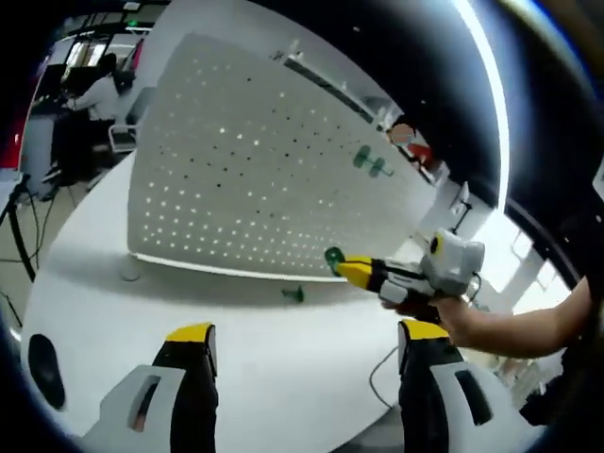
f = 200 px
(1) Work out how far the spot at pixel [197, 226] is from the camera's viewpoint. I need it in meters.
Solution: approx. 0.293 m
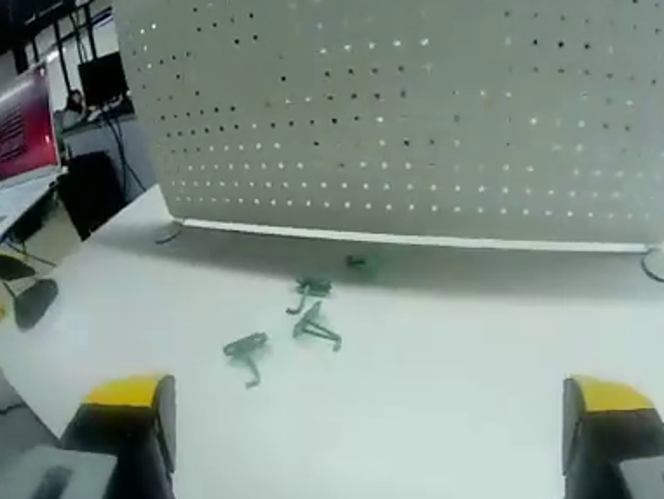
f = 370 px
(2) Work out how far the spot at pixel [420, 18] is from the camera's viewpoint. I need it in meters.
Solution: approx. 0.278 m
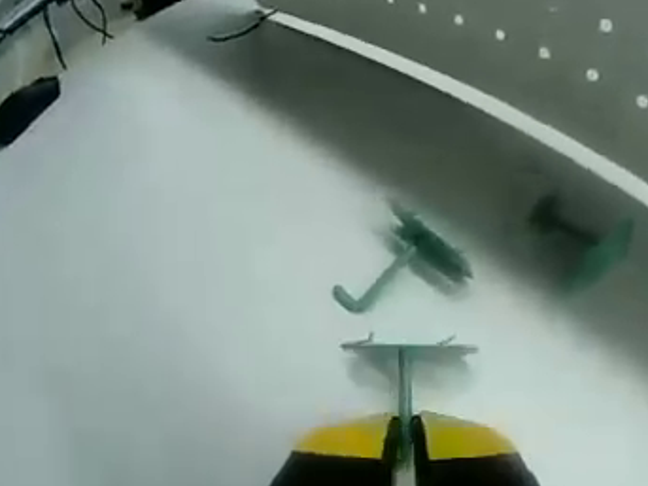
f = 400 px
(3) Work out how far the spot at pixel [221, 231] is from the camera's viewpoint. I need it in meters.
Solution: approx. 0.186 m
